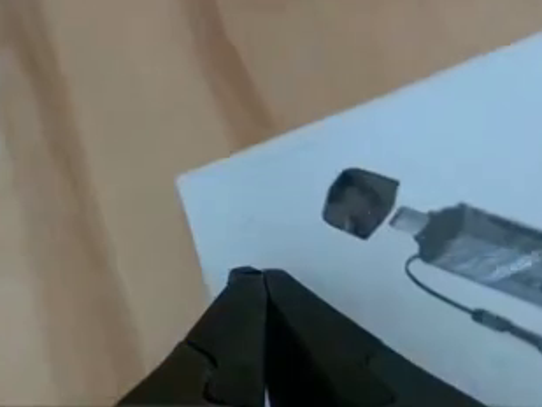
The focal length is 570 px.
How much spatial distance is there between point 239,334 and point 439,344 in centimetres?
5.3

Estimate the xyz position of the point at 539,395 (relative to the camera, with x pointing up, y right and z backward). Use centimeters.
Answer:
(-3.5, 4.8, -11.0)

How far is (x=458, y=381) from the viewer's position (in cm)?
11.3

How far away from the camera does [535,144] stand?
0.119m

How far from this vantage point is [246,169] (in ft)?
0.421

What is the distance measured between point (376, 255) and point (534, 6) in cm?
6.3

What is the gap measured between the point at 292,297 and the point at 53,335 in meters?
0.066

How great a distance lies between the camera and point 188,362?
2.67 inches

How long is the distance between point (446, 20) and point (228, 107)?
2.03 inches

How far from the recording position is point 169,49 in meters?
0.140

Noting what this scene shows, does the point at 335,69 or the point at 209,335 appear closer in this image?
the point at 209,335

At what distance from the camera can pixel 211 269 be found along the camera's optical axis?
0.125 meters

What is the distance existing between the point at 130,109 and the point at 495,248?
0.087 meters

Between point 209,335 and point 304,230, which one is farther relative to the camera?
point 304,230

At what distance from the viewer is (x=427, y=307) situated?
11.6cm

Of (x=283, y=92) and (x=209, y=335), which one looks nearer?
(x=209, y=335)

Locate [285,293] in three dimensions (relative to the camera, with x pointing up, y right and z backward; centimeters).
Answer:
(-1.5, 0.2, -9.3)

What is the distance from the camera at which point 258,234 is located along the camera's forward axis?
0.124 m

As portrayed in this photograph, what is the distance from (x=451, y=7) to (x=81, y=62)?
0.090 m

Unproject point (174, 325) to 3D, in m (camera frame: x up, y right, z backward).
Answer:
(-0.027, -0.021, -0.123)

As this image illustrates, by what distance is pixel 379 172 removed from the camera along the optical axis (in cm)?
12.3
